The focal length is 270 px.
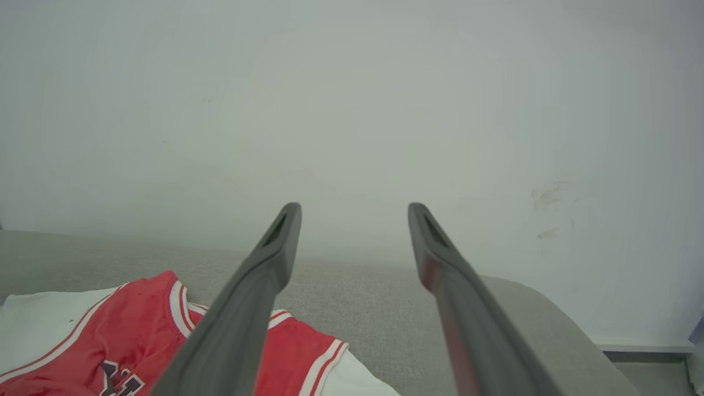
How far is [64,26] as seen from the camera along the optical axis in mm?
512

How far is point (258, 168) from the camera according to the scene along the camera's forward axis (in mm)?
579

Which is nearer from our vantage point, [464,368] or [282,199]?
[464,368]

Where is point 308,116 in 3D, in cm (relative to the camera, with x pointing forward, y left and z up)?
(54.1, 8.4, 16.0)

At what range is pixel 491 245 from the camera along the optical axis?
0.601 meters

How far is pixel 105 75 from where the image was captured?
1.767ft

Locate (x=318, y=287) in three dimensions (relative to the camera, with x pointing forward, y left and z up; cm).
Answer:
(38.4, 4.6, -13.2)

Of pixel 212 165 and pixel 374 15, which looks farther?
pixel 212 165

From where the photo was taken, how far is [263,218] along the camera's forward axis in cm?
61.2

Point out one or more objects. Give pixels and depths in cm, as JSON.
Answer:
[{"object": "shirt", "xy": [132, 330], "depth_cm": 25.6}]

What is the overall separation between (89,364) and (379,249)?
499mm

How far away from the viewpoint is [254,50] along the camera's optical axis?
51.1 cm

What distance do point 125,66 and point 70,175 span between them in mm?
311

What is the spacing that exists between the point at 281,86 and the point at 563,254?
28.16 inches

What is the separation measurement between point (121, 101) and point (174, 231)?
1.005ft

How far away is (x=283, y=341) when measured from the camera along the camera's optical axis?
0.268m

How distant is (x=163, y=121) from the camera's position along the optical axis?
0.560 m

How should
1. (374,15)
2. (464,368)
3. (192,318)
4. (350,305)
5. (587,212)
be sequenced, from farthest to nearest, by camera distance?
(587,212) > (374,15) > (350,305) > (192,318) > (464,368)
